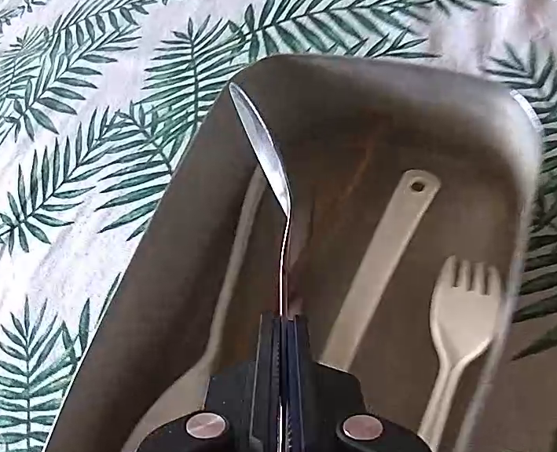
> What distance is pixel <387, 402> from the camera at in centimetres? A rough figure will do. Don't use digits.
sixteen centimetres
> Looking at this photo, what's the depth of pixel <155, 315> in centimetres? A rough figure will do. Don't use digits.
seventeen centimetres
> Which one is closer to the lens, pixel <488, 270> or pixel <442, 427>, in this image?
pixel <442, 427>
